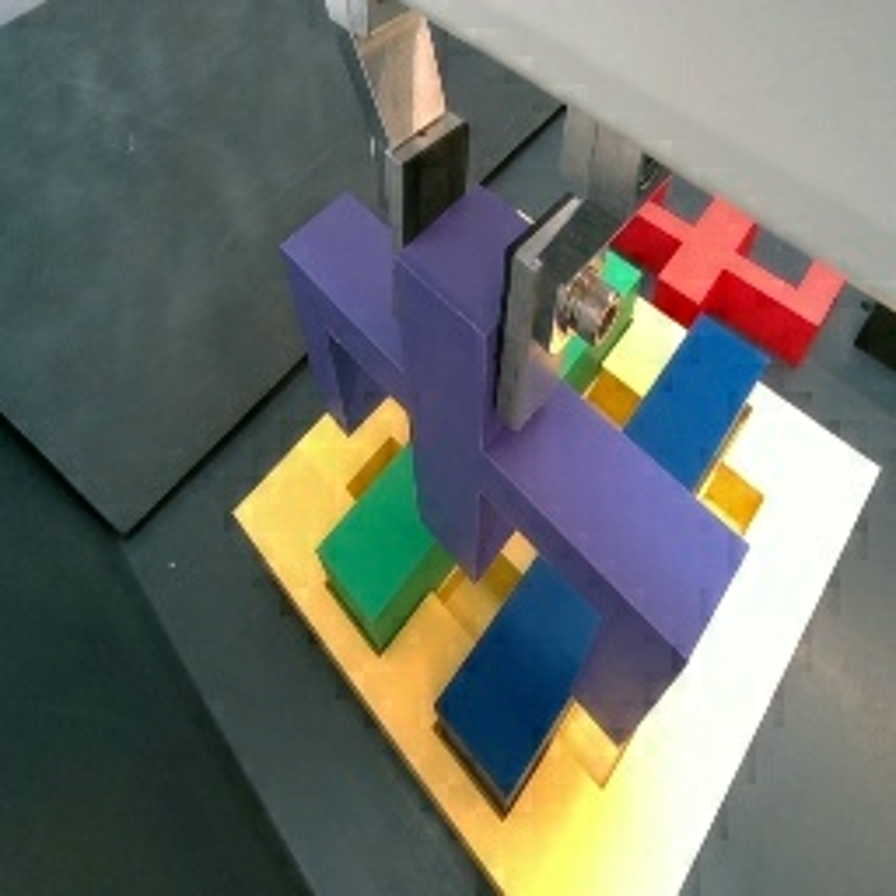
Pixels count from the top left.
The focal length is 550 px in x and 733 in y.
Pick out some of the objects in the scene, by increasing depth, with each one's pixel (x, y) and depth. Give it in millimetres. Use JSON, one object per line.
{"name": "blue block", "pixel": [502, 708], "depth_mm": 204}
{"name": "yellow assembly board", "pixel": [593, 817], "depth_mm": 214}
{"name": "green block", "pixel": [379, 561], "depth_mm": 235}
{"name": "blue block", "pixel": [694, 404], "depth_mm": 258}
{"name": "green block", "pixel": [579, 362], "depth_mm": 281}
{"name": "red plastic block", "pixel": [701, 267], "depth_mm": 363}

